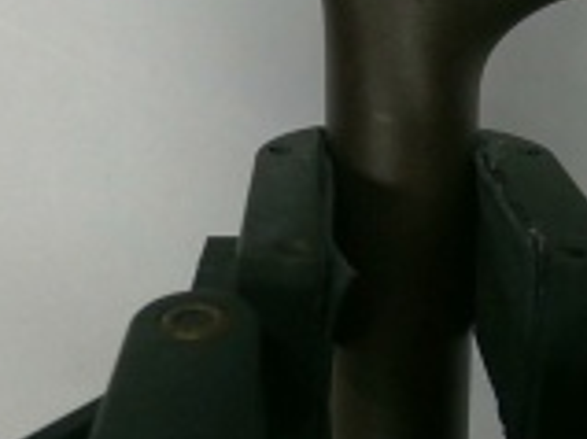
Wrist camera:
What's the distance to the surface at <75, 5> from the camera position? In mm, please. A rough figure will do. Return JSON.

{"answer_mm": 168}

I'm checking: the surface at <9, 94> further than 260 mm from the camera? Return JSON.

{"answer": false}

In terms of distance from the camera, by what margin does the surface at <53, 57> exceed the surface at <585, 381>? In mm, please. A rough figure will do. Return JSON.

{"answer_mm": 97}

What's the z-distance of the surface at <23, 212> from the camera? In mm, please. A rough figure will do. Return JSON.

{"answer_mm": 172}

